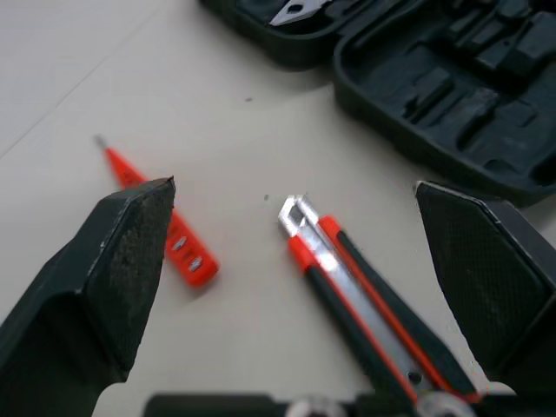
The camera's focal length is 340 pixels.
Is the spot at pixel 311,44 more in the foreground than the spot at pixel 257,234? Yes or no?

No

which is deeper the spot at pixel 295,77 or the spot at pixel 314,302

The spot at pixel 295,77

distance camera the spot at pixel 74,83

Roughly 292 mm

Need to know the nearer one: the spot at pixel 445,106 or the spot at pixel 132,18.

The spot at pixel 445,106

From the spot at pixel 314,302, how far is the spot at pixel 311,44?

Roughly 173 mm

